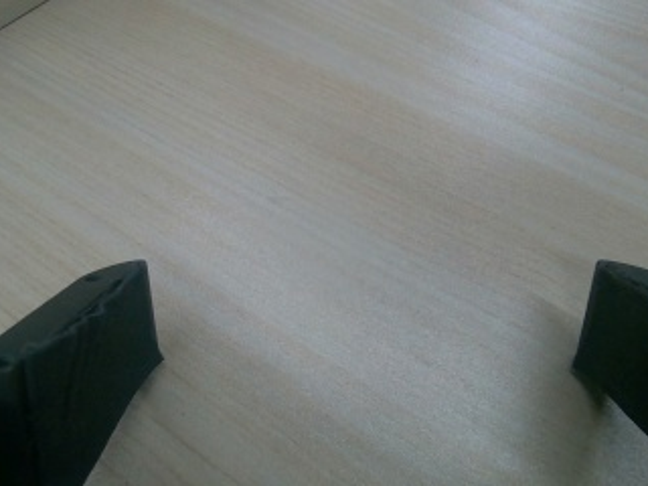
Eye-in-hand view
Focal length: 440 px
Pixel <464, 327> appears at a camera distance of 11 centimetres.
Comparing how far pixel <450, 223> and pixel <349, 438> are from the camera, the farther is pixel <450, 223>.
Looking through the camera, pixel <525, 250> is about 12 centimetres away.
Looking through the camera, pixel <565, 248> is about 12 centimetres away.
